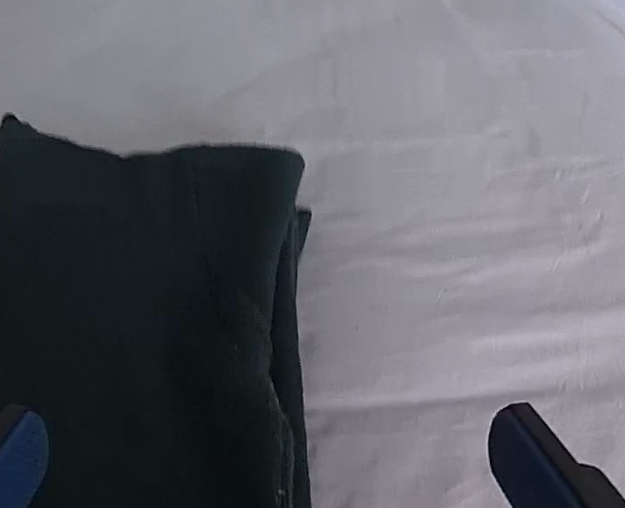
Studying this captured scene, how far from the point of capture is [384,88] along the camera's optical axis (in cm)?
48.8

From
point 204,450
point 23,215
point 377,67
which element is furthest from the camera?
point 377,67

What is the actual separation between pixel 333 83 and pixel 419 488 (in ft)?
1.249

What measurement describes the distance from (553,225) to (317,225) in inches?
6.40

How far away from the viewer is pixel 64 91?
519 mm

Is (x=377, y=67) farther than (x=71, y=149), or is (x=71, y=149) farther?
(x=377, y=67)

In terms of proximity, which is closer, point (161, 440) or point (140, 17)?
point (161, 440)

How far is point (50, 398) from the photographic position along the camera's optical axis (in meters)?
0.211

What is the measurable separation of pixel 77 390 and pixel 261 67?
406mm

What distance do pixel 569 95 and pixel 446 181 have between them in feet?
0.702

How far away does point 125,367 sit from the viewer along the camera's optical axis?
223 millimetres

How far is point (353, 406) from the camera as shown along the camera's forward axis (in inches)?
9.96

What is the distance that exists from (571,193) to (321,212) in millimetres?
189

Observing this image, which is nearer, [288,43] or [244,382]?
[244,382]

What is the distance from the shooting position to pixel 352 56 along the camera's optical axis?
54.3 cm

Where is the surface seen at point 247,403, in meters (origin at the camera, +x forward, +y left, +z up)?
(0.209, 0.025, -0.060)

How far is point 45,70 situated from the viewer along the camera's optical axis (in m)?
0.563

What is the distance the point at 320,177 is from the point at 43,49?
0.472 m

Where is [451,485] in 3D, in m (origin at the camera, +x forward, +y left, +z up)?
(0.225, -0.065, -0.105)

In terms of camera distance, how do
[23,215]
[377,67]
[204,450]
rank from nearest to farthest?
[204,450]
[23,215]
[377,67]

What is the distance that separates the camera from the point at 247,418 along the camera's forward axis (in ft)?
0.672

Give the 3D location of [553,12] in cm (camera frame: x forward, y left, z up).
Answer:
(64.5, -34.2, 33.0)

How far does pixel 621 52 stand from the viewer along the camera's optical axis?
55.8cm
